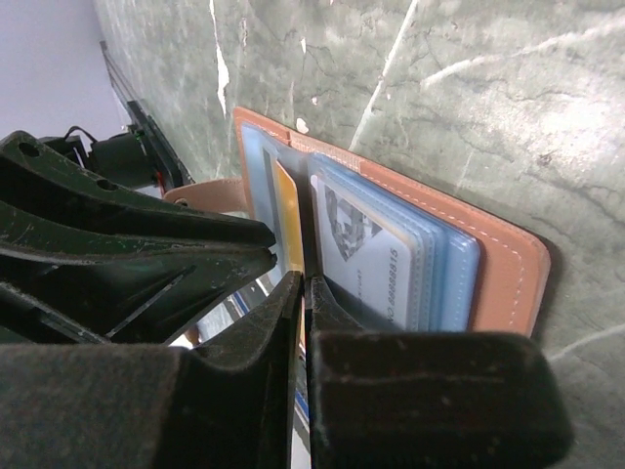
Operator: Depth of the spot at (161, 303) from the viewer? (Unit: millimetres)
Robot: 179 mm
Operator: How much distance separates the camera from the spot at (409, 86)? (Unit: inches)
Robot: 3.6 in
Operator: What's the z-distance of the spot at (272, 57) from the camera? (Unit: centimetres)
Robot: 14.6 cm
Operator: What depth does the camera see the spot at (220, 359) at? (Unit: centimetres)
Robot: 4.0 cm
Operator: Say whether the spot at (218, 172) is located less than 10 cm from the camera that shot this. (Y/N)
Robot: N
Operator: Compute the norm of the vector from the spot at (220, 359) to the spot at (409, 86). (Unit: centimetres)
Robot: 7.8 cm
